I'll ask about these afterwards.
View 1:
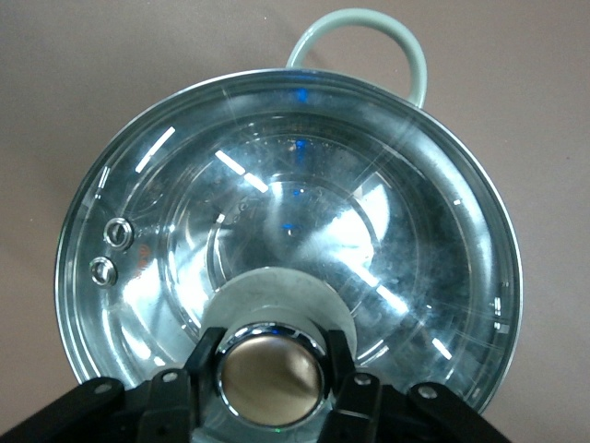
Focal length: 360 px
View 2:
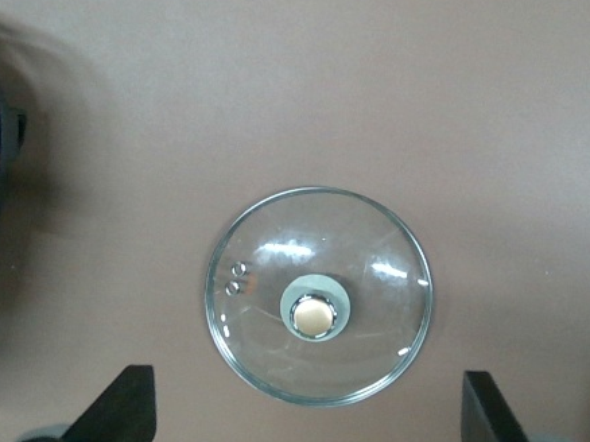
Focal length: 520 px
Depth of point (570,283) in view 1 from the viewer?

~31.8 cm

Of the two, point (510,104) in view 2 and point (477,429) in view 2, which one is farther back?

point (510,104) in view 2

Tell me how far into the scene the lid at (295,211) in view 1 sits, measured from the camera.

~20.0 cm

